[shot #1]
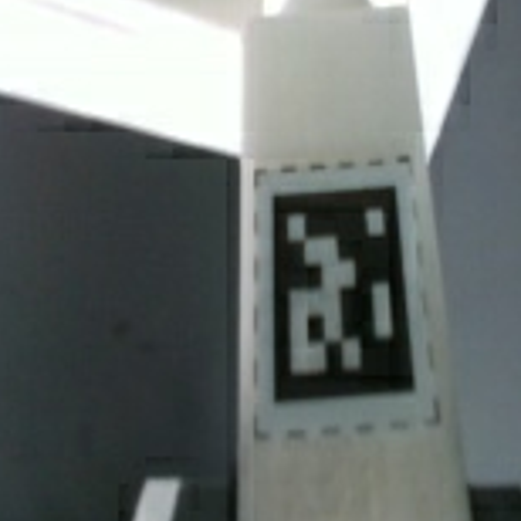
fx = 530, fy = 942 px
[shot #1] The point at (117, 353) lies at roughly 28 cm from the camera.
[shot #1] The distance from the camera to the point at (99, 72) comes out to 15 cm.
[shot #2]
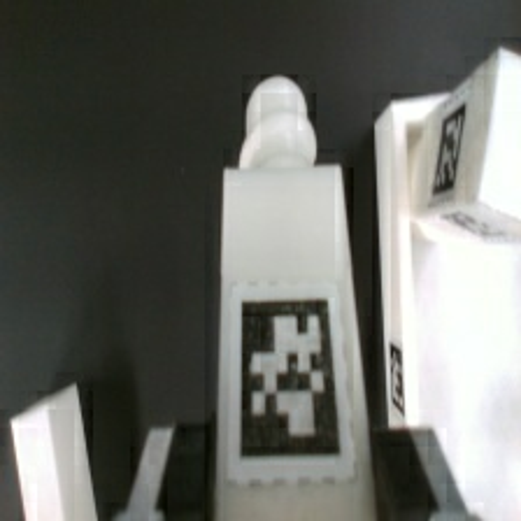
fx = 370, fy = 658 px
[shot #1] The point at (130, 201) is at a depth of 22 cm.
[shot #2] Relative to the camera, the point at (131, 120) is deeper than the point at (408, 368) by 3 cm.
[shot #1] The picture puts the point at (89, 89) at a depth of 15 cm.
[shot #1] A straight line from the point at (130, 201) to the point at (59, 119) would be 3 cm long.
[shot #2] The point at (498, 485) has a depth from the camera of 21 cm.
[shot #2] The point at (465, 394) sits 21 cm from the camera.
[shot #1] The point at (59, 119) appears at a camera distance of 20 cm.
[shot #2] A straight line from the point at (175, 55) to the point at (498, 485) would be 24 cm long.
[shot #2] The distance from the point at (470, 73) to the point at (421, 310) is 8 cm.
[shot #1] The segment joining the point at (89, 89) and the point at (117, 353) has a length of 13 cm.
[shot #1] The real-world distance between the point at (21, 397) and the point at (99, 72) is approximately 18 cm.
